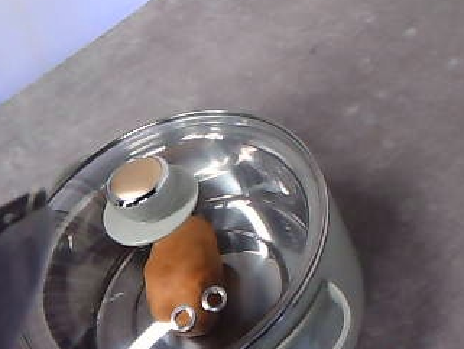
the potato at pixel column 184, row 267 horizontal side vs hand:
left
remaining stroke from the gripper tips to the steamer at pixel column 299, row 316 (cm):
21.5
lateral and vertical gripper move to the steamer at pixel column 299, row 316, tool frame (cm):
1.7 right / 21.5 down
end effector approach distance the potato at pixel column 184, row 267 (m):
0.287
